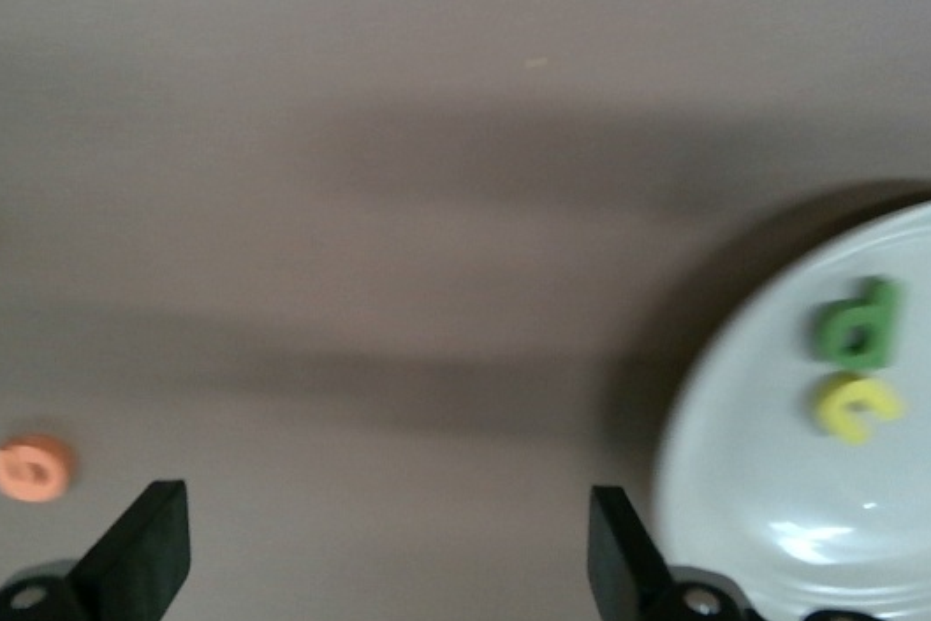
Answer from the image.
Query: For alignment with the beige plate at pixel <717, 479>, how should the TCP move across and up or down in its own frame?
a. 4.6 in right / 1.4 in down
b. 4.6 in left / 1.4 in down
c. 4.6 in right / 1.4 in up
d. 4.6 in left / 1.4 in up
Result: a. 4.6 in right / 1.4 in down
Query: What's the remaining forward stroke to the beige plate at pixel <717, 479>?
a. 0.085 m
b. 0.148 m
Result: a. 0.085 m
